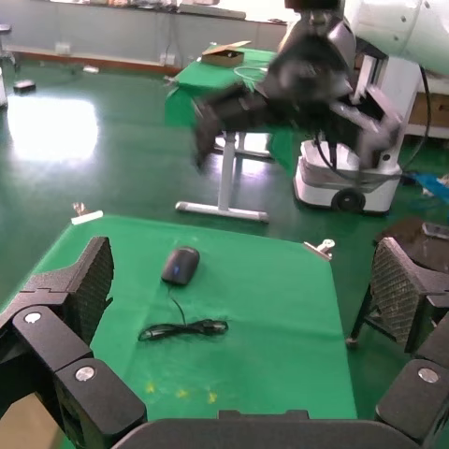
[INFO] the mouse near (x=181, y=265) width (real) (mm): 51
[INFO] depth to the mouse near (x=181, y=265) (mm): 683
